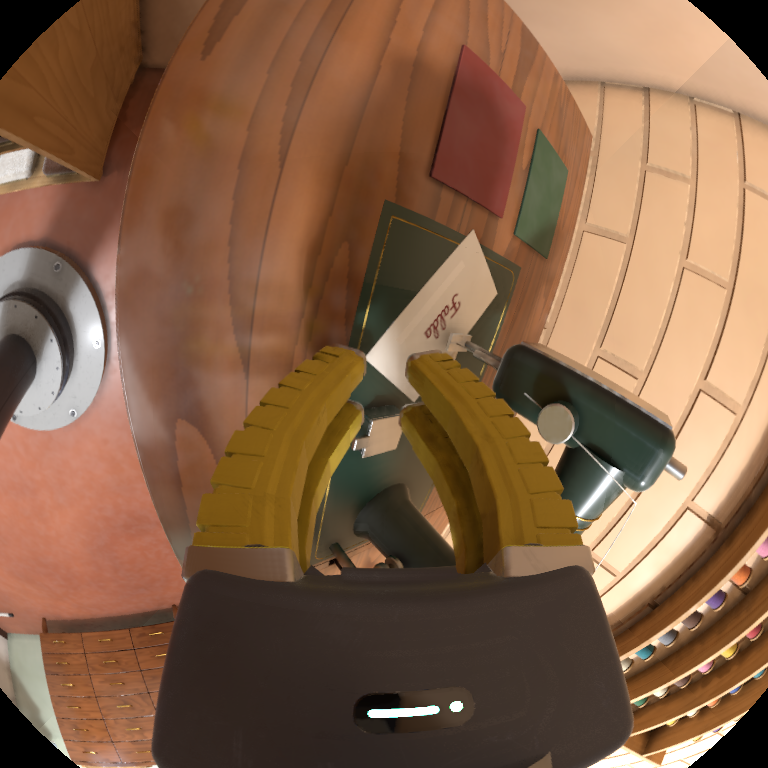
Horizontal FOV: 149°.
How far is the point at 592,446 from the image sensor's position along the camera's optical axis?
0.428ft

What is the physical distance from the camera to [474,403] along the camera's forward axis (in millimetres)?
104

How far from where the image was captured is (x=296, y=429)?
87 mm

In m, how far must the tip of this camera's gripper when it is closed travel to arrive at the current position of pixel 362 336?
0.050

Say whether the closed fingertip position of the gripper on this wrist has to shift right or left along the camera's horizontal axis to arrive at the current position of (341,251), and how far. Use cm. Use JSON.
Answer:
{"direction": "left", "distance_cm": 2.2}

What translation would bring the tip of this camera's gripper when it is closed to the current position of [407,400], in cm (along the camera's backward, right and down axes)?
(-9.5, 1.9, 1.0)

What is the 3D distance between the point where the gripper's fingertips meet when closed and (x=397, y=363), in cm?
6.8

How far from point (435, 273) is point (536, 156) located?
17.2 centimetres

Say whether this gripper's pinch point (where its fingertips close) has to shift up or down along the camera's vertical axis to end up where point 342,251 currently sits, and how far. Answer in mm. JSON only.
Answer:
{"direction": "up", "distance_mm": 74}

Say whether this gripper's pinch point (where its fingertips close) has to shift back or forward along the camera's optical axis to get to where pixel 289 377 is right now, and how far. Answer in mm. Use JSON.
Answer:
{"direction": "back", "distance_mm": 38}

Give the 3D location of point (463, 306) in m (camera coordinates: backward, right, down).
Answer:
(-0.228, 0.065, -0.063)

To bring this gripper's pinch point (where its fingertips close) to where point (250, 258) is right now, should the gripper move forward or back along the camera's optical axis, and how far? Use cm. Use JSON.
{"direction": "back", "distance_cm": 2.9}

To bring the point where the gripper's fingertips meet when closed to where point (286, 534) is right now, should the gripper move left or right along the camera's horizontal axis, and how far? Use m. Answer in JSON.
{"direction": "left", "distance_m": 0.022}

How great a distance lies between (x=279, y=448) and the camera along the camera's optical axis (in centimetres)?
7.9

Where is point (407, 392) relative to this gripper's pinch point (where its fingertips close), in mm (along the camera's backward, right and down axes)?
(-89, 19, 3)

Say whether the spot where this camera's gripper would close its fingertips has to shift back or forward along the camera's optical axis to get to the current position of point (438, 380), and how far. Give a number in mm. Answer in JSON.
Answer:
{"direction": "back", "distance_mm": 29}

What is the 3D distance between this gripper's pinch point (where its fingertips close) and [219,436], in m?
0.098

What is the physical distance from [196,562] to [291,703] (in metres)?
0.034

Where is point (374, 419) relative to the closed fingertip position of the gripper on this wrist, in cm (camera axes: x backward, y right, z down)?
(-5.5, -0.6, 2.1)

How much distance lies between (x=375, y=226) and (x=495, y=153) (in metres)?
0.125
